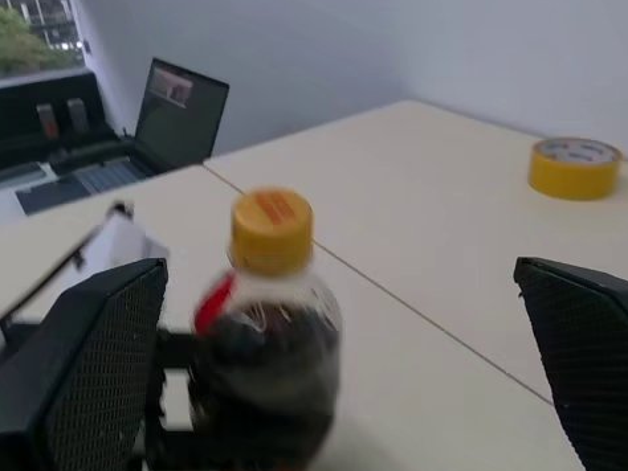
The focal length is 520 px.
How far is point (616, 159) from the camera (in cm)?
53.2
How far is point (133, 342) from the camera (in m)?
0.084
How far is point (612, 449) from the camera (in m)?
0.073
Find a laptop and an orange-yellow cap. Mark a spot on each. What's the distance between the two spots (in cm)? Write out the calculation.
Laptop: pixel (183, 105), depth ≈ 95.7 cm
Orange-yellow cap: pixel (272, 217), depth ≈ 18.9 cm
Gap across the image ≈ 28.8 cm
Depth gap = 95.7 - 18.9 = 76.8 cm
Total distance = sqrt(gap across the image^2 + depth gap^2) = sqrt(28.8^2 + 76.8^2) = 82.0 cm
